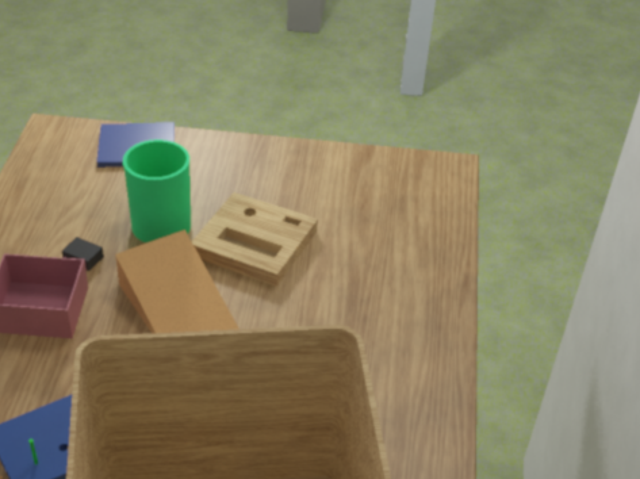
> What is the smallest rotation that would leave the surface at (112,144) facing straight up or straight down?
0°
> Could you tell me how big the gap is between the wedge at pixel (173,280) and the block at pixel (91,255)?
4.4 centimeters
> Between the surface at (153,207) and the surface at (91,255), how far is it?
9.6 centimeters
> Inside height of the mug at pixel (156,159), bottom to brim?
9.6 centimeters
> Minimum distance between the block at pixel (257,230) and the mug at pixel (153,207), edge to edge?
2.3 centimeters
